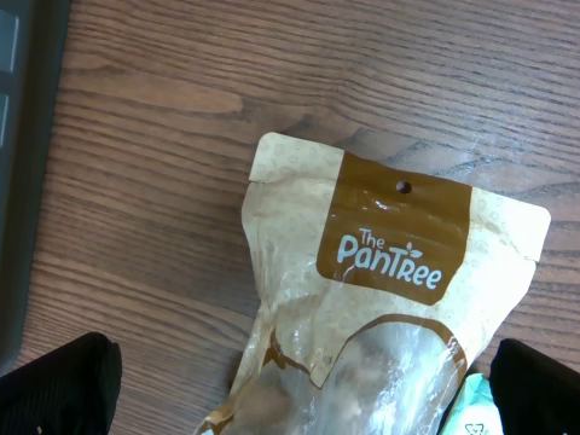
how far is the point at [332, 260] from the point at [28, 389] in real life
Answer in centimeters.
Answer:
13.1 cm
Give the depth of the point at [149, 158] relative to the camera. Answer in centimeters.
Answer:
23.3 cm
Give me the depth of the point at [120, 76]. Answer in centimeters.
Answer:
23.0 cm
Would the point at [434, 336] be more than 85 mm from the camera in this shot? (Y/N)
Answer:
Y
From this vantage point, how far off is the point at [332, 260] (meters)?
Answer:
0.182 m
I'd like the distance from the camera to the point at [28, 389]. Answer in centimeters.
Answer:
7.0 cm
